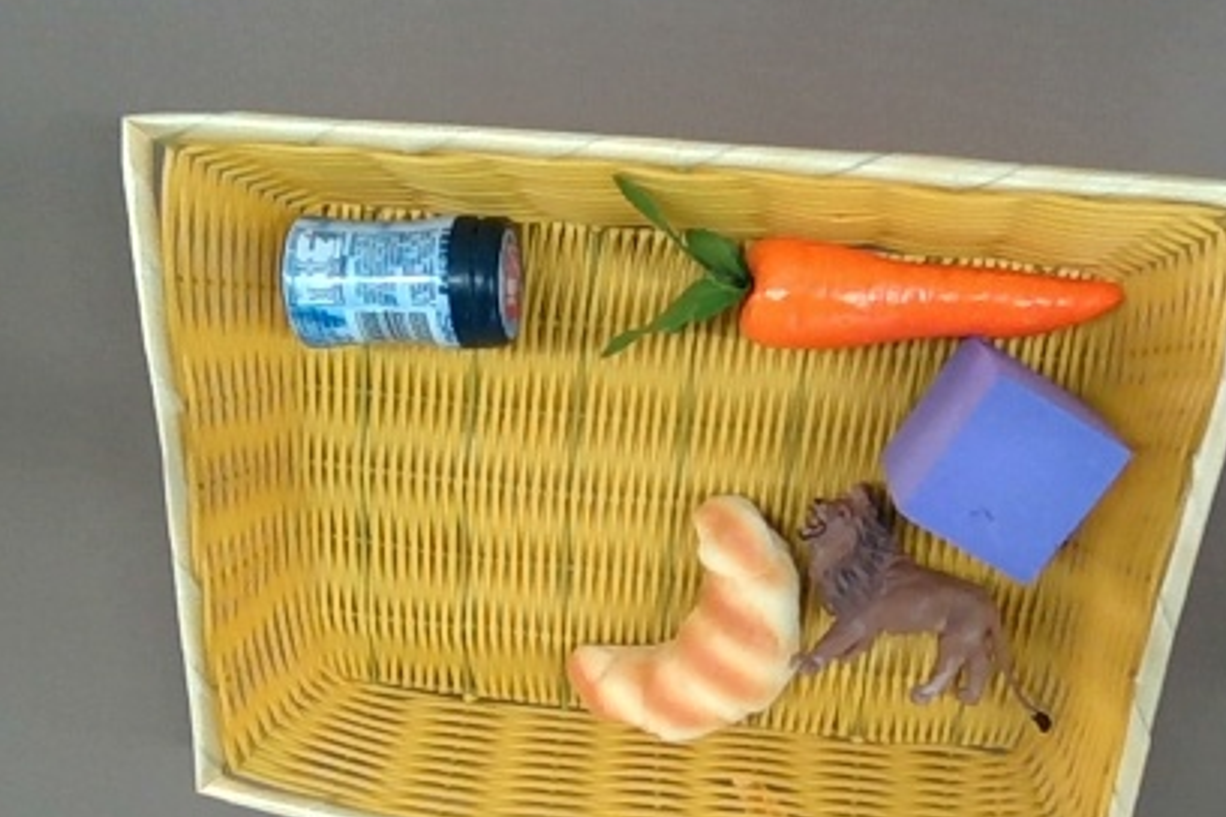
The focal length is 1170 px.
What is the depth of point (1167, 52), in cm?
41.7
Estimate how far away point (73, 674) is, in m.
0.548
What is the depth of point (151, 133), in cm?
38.4
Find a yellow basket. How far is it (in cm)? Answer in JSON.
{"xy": [178, 470], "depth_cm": 43.6}
